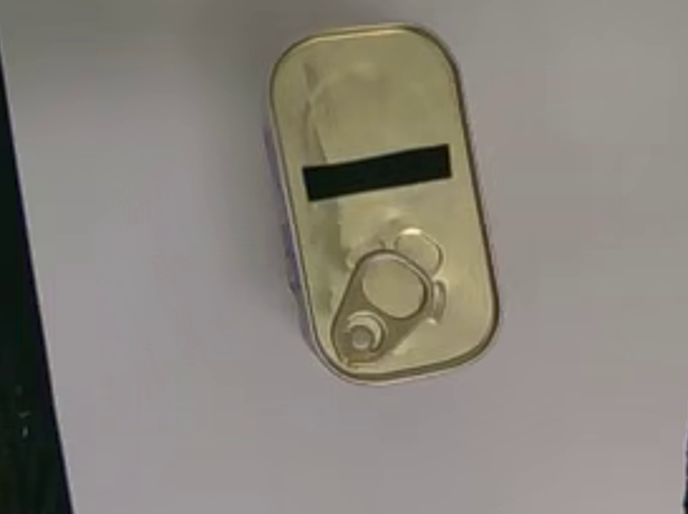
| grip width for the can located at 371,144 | 6 cm |
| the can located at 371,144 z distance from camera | 28 cm |
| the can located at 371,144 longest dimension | 10 cm |
